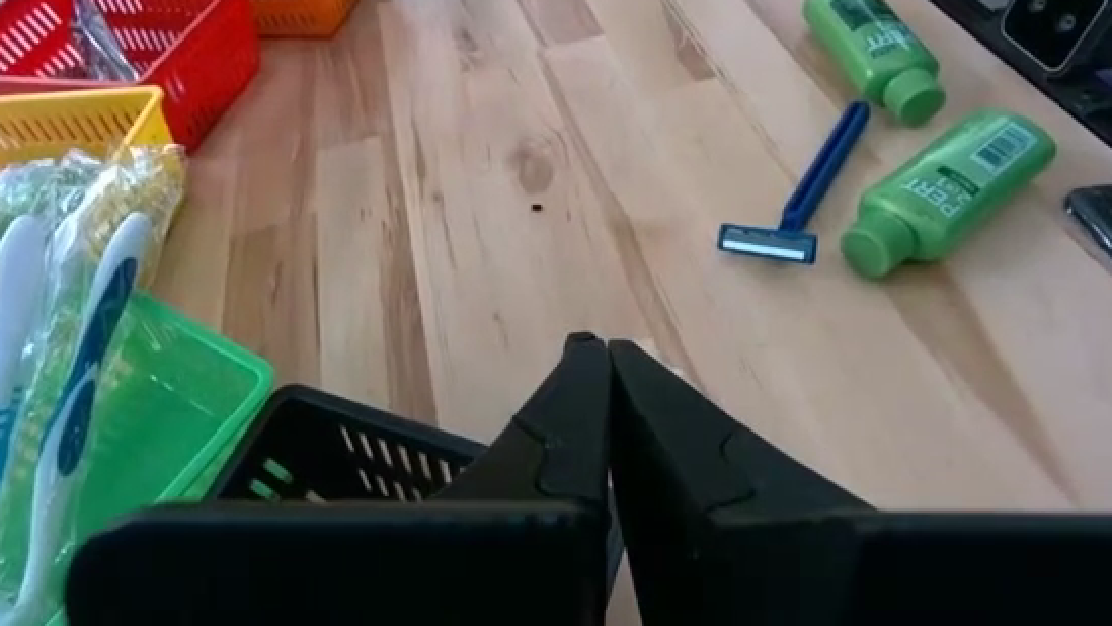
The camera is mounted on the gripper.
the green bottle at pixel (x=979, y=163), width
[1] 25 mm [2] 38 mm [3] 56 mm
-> [2]
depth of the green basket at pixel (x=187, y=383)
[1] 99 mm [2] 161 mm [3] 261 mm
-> [3]
